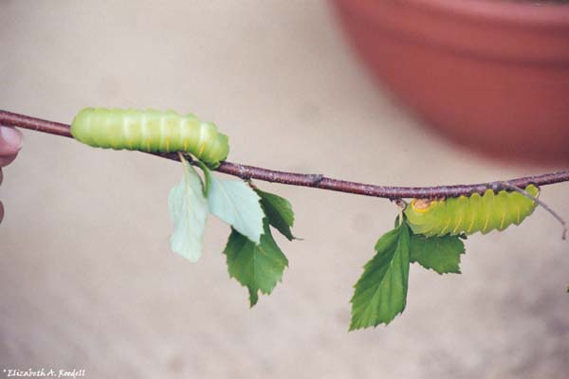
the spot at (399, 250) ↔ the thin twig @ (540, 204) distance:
7 cm
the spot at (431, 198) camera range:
49 cm
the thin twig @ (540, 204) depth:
46 cm
